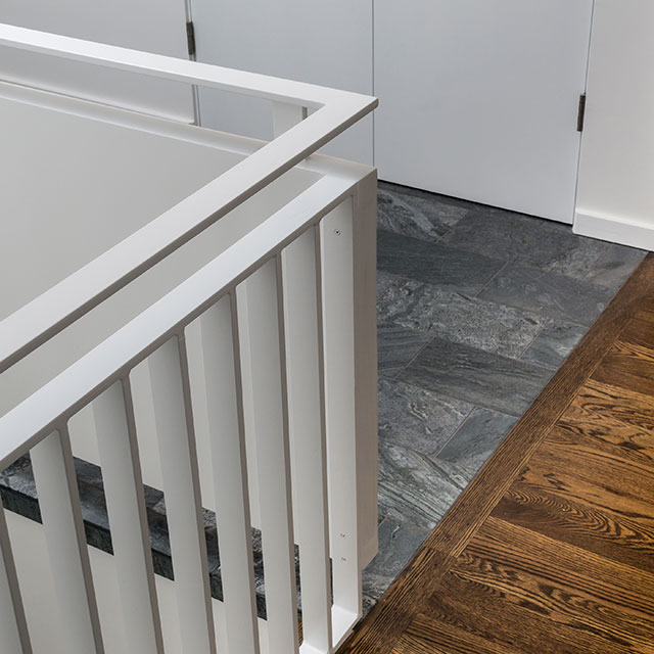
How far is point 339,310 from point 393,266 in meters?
1.31

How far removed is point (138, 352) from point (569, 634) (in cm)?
96

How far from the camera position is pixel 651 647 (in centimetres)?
156

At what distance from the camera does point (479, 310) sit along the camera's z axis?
2.40 metres

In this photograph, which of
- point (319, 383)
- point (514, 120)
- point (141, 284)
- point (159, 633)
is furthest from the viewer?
point (514, 120)

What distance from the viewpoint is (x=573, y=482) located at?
1.88 m

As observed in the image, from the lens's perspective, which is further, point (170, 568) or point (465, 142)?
point (465, 142)

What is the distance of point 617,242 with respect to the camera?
2.63 m

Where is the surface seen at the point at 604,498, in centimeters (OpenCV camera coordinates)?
(50, 31, 185)

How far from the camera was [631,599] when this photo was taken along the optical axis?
1644 mm

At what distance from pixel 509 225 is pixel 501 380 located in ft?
2.27

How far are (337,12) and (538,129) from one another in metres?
0.64

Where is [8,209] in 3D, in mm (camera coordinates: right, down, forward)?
(-529, -194, 1711)

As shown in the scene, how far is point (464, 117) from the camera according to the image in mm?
2748

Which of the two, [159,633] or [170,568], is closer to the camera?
[159,633]

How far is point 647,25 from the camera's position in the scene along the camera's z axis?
7.80 ft

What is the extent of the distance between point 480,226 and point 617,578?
125 cm

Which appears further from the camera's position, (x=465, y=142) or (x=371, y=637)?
(x=465, y=142)

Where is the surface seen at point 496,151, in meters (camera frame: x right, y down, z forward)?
(0.45, -0.47, 2.75)

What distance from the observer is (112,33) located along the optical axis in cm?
327

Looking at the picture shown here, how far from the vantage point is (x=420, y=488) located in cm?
189

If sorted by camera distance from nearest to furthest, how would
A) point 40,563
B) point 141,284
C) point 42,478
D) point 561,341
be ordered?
point 42,478 → point 141,284 → point 40,563 → point 561,341

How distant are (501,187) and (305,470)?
5.32 feet
